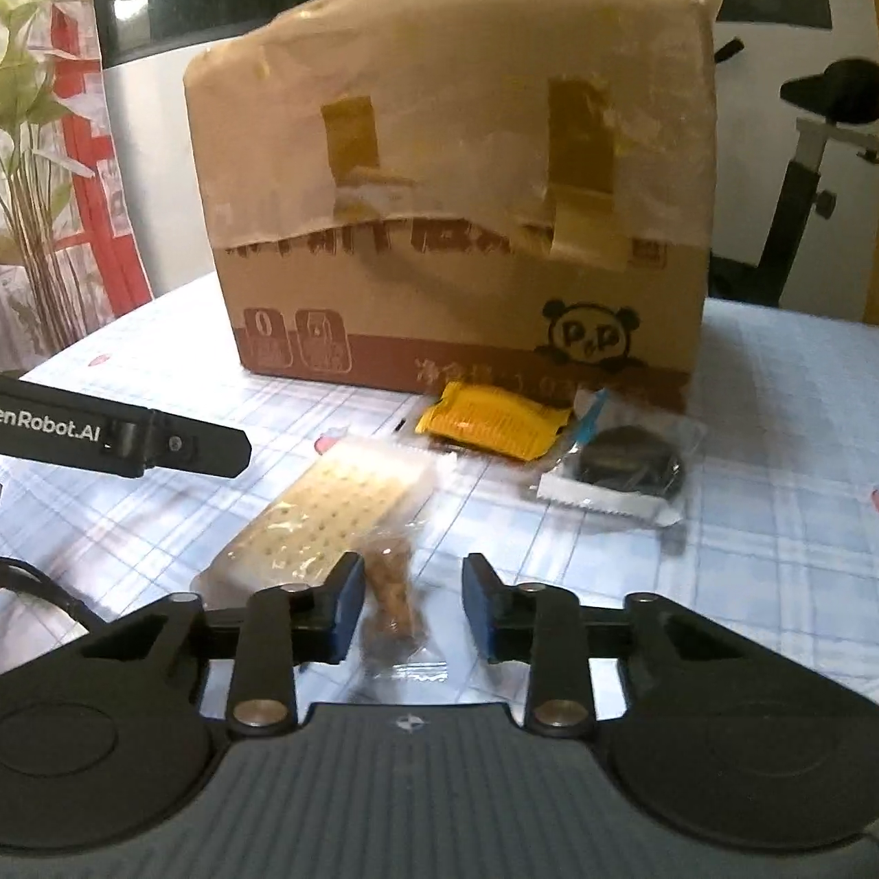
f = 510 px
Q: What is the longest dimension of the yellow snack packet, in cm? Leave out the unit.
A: 6.3
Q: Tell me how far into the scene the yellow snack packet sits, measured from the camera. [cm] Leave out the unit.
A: 23.8
